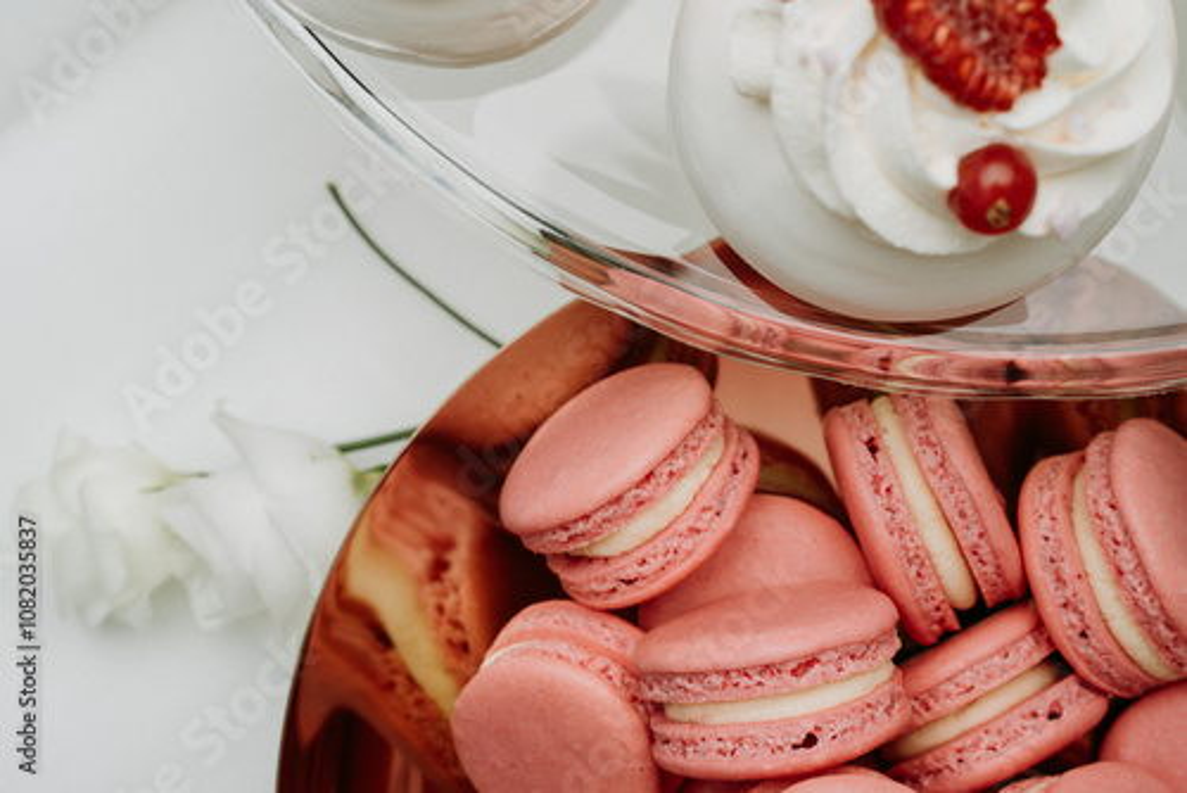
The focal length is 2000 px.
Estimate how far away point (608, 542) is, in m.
0.337
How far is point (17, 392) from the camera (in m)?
0.400
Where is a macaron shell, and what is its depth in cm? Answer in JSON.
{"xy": [782, 739], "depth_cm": 32.2}
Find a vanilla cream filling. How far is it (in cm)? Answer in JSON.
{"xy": [782, 701], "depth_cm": 32.3}
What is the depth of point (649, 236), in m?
0.358
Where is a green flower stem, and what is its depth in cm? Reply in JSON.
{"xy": [407, 276], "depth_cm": 39.2}
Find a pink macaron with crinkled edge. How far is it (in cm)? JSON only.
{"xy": [775, 682], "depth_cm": 32.1}
